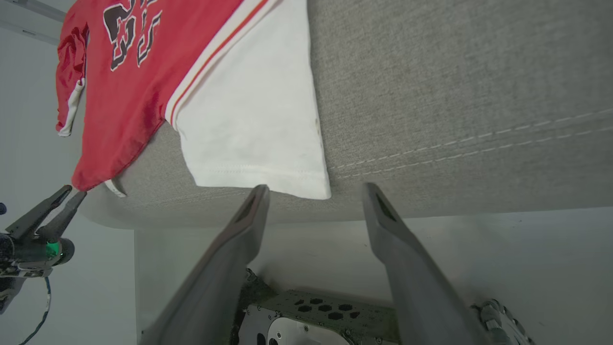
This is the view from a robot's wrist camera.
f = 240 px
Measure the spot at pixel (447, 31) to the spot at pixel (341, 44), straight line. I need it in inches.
2in

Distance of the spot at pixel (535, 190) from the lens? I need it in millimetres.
Looks like 101mm.

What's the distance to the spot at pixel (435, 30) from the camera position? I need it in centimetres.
About 10cm.

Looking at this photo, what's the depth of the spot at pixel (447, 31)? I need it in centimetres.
I'd estimate 9cm.

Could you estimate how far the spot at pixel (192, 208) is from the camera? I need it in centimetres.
That's 25cm.

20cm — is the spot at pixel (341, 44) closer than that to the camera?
Yep

